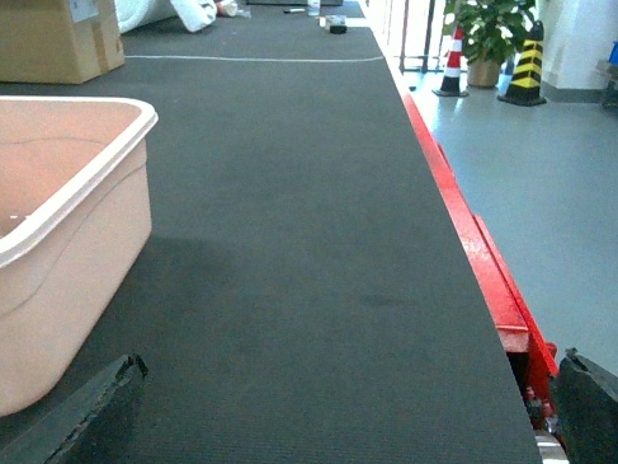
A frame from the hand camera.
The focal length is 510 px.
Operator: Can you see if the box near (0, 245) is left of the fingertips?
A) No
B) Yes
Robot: B
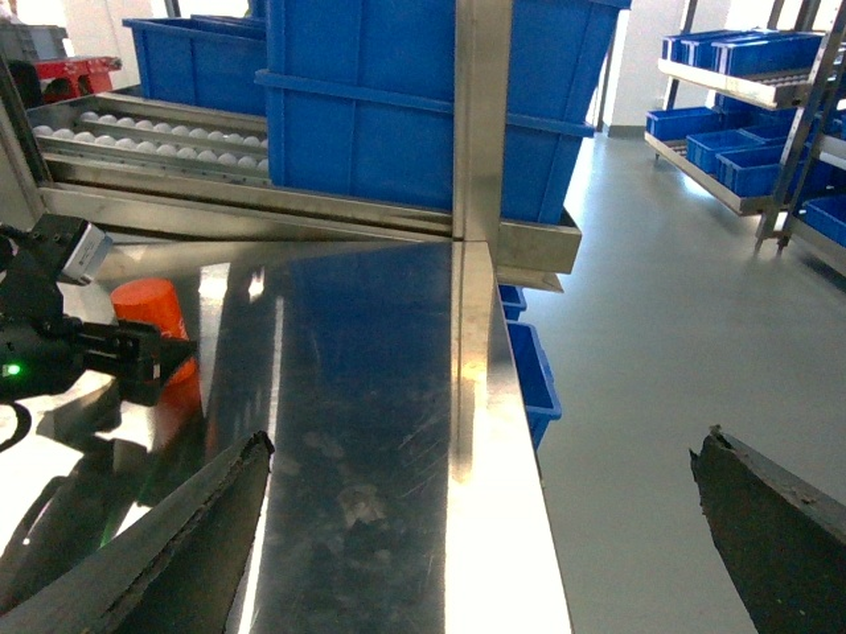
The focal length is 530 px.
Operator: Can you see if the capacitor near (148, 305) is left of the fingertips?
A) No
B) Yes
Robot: B
